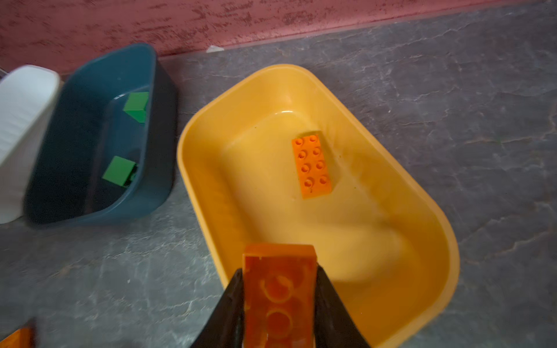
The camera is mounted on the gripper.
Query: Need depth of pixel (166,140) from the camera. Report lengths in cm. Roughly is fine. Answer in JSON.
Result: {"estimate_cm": 26}
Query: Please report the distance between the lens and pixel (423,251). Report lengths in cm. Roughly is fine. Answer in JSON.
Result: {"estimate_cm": 15}
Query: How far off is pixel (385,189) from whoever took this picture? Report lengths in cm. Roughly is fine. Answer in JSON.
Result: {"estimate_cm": 18}
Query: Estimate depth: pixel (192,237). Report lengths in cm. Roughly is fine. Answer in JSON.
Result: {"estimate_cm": 24}
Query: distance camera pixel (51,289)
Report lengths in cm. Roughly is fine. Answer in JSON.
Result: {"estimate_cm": 26}
